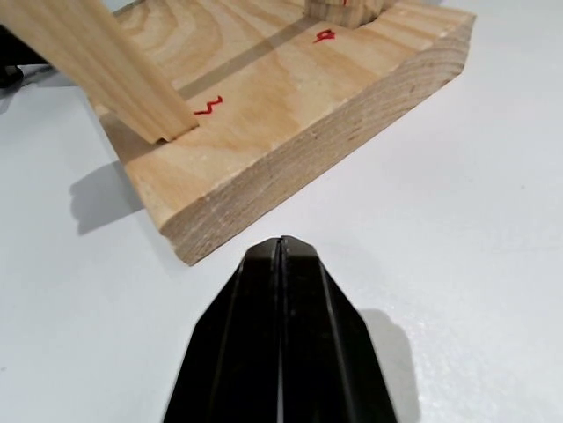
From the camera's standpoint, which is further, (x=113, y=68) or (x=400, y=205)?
(x=400, y=205)

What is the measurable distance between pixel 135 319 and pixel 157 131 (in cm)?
8.0

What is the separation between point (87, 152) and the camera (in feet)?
0.597

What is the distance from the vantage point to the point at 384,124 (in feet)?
0.479

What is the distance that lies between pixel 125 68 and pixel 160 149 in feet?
0.106

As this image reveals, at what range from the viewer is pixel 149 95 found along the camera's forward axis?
10.6cm

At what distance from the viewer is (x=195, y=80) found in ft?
0.467

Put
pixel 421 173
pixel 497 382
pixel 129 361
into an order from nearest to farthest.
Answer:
pixel 497 382, pixel 129 361, pixel 421 173

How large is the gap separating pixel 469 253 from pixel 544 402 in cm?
5.0

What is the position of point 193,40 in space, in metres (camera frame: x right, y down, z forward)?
(-0.056, -0.120, 0.171)

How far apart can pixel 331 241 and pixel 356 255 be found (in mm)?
13

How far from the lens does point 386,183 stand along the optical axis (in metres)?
0.128

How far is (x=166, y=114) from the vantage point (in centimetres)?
11.3

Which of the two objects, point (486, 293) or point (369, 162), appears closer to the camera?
point (486, 293)

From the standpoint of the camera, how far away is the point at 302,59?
14.1 cm

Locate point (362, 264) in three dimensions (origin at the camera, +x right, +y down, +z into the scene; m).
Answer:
(0.033, 0.015, 0.109)

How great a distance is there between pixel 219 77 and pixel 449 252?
138mm

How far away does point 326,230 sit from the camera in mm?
121

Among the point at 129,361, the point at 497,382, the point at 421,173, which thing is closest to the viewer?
the point at 497,382

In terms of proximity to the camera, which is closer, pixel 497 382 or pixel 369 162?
pixel 497 382

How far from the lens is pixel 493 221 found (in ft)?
0.360

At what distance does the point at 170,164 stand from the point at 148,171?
10mm

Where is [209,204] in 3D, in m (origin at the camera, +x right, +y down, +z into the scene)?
(-0.029, -0.009, 0.108)
